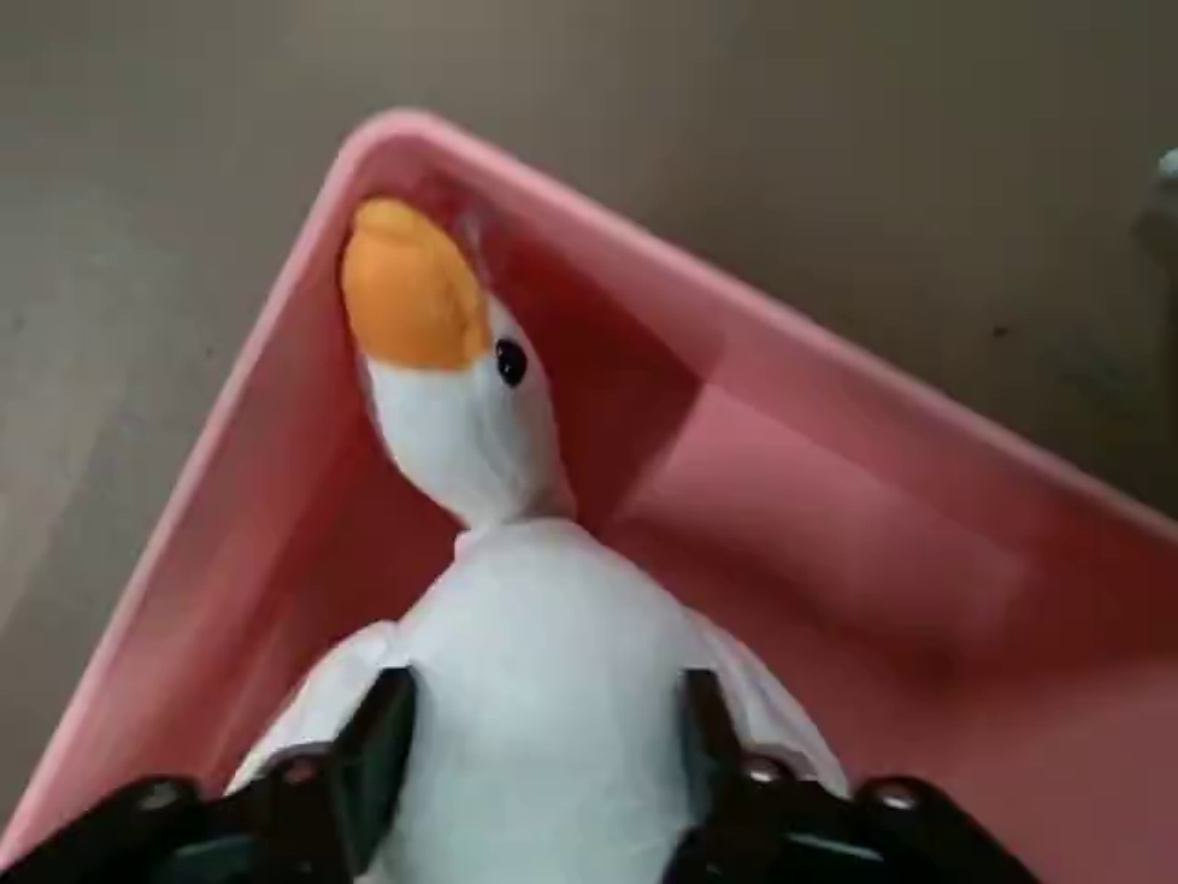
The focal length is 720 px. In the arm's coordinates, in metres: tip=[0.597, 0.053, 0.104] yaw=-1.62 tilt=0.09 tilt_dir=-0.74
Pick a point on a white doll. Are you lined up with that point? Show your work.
White doll: at (534, 737)
Where the gripper would land: (552, 694)
Error right in the picture: about -0.003 m
Error up in the picture: about 0.002 m
Picture right, in the arm's axes = (cos(yaw), sin(yaw)) = (cos(-1.62), sin(-1.62)) = (-0.049, -0.999)
Picture up, in the arm's axes = (-sin(yaw), cos(yaw)) = (0.999, -0.049)
Move = error right * picture right + error up * picture up = -0.003 * (-0.049, -0.999) + 0.002 * (0.999, -0.049) = (0.002, 0.003) m
New position = tip + move = (0.597, 0.053) + (0.002, 0.003) = (0.599, 0.056) m
Length of the move = sqrt(0.002^2 + 0.003^2) = 0.004 m
Lined up (within 0.02 m)? 0.004 < 0.02, so yes
